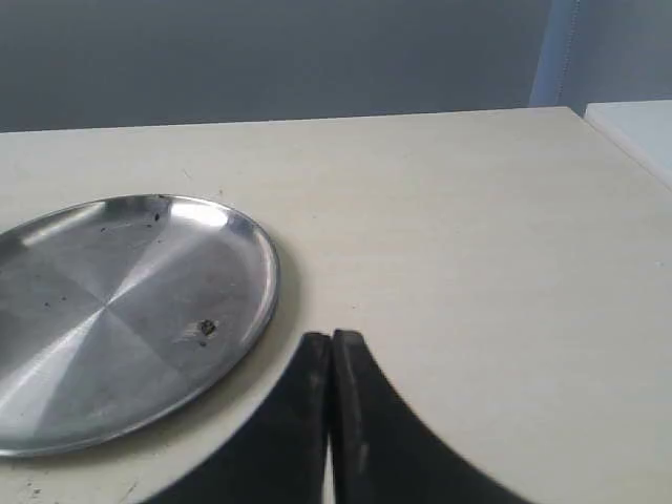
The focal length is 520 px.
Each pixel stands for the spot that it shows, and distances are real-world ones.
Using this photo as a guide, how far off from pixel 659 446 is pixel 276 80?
0.707m

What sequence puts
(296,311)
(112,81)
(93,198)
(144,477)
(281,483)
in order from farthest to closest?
(112,81) → (93,198) → (296,311) → (144,477) → (281,483)

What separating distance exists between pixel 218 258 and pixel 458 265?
0.655ft

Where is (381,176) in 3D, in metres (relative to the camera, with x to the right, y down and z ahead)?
(0.050, -0.059, 0.554)

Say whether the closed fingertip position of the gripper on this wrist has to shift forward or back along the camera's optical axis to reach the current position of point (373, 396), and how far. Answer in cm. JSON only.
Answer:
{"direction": "back", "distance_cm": 3.3}

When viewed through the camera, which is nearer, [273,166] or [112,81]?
[273,166]

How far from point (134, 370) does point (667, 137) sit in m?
0.626

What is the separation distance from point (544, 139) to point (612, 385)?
366 millimetres

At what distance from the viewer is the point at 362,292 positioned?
40.4cm

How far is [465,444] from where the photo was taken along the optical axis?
0.298 metres

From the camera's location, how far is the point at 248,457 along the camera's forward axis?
0.227 feet

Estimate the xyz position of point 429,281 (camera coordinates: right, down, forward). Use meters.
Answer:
(0.076, 0.040, 0.414)

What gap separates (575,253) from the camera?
17.34 inches

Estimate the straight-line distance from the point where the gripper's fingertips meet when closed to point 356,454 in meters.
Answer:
0.050

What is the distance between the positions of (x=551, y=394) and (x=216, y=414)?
20.7cm

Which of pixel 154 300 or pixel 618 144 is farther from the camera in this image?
pixel 618 144

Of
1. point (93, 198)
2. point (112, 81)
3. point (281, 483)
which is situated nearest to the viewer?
point (281, 483)

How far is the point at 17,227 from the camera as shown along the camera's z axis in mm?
454

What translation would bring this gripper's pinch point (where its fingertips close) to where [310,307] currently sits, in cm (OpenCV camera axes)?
(-1.8, 2.5, 27.1)

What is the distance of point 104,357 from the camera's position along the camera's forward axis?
35.0cm

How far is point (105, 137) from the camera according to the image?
0.647 m

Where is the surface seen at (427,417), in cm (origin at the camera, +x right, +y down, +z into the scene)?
(5.6, 11.2, 31.3)

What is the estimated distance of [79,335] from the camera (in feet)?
1.202

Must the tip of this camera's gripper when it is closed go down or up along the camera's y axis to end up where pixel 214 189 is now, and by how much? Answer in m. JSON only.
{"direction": "up", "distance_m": 0.076}

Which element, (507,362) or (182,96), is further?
(182,96)

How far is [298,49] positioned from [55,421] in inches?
25.45

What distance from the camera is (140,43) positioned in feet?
2.597
